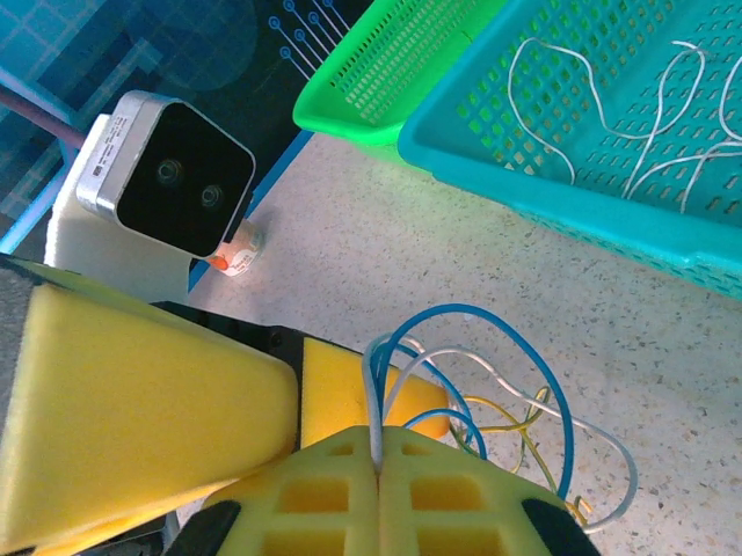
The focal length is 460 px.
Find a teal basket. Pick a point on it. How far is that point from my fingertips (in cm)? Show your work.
Where the fingertips would meet: pixel (379, 451), depth ≈ 9.3 cm
Teal basket: pixel (462, 136), depth ≈ 29.6 cm
Forward = object depth - fingertip depth = 29.6 - 9.3 = 20.3 cm
Right of the fingertips ≈ 5.7 cm
Down from the fingertips ≈ -13.1 cm
Straight-line distance = sqrt(forward^2 + right^2 + down^2) = sqrt(20.3^2 + 5.7^2 + (-13.1)^2) = 24.8 cm
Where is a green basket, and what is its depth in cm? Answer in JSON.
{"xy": [362, 95], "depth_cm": 52.3}
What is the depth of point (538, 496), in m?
0.064
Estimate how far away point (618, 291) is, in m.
0.256
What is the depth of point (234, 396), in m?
0.067
